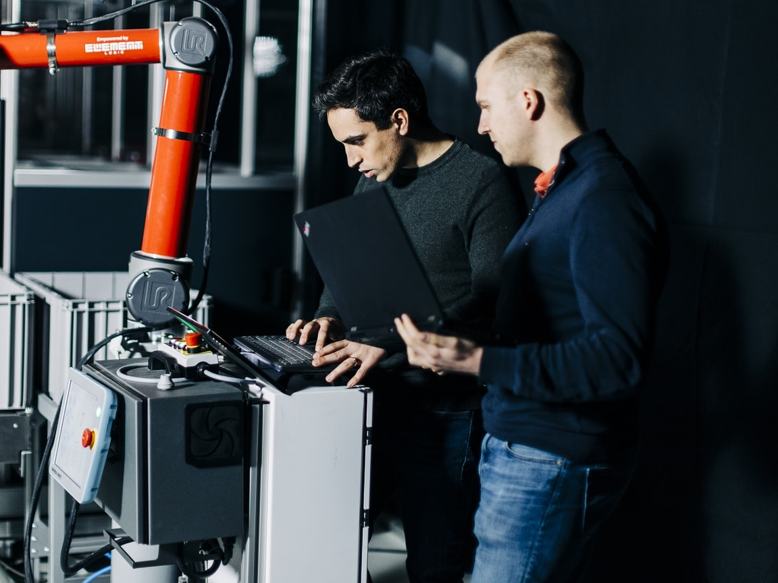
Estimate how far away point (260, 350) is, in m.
1.78
